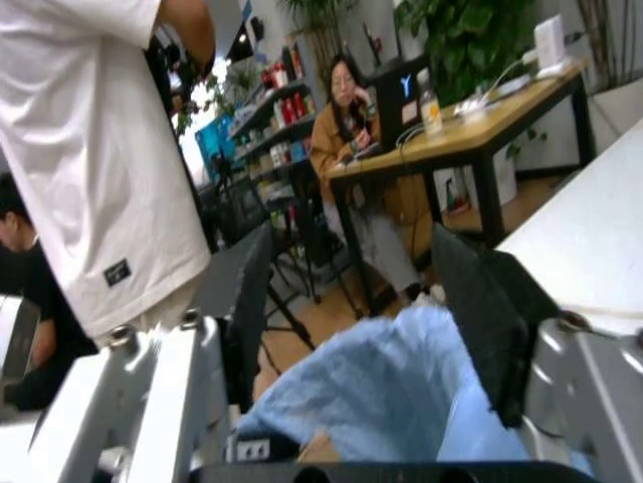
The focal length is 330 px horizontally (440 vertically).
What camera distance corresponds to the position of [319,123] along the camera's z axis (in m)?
1.97

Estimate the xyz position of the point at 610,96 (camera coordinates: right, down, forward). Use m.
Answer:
(1.574, -0.605, 1.760)

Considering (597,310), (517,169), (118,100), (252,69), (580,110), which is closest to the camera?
(597,310)

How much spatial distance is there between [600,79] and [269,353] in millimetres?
2468

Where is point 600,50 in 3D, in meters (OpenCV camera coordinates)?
(1.662, -0.864, 1.925)

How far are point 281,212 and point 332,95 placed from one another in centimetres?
110.4

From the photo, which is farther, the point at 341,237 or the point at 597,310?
the point at 341,237

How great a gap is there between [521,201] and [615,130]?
2.253 ft

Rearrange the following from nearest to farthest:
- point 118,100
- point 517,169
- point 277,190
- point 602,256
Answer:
point 602,256, point 118,100, point 517,169, point 277,190

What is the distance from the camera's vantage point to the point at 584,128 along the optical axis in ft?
4.49

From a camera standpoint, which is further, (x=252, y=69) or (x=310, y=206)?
(x=252, y=69)

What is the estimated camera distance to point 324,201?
222.8cm

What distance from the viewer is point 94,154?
64.8 centimetres

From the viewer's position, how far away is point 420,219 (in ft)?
9.83

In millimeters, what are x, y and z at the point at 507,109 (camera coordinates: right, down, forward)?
(667, -361, 1153)

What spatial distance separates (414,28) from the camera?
248.9 centimetres

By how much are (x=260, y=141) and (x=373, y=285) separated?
1722 mm

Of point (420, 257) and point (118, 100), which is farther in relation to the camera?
point (420, 257)

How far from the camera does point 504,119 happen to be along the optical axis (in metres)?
1.07

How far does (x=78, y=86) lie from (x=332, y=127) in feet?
4.81

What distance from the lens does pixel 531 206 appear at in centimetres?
227.7

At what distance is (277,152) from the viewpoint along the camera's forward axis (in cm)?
310.4

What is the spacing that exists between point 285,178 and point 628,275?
95.99 inches
